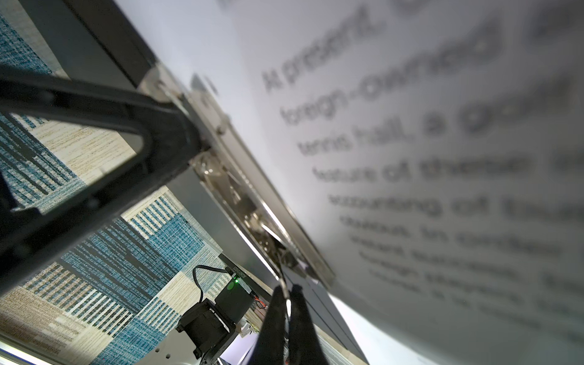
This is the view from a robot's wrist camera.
Q1. Find which of the surface at (x=253, y=182) and the surface at (x=172, y=211) lies farther from the camera.
A1. the surface at (x=172, y=211)

Q2. Is it the case that the surface at (x=224, y=304) is closer to the camera than the surface at (x=156, y=237)? (Y/N)
A2. Y

Q3. In three-dimensional space, how far apart are the surface at (x=156, y=237) and the surface at (x=224, y=304)?
A3. 13.1 inches

Q4. does the surface at (x=131, y=253) sit closer to the lens than the surface at (x=161, y=353) does
(Y/N)
A4. N

Q5. Along the viewing direction, how far away is the surface at (x=110, y=332)?
A5. 21.6 inches

Q6. How much distance lies between the surface at (x=110, y=332) and the surface at (x=161, y=353), point to point?
A6. 14.9 inches

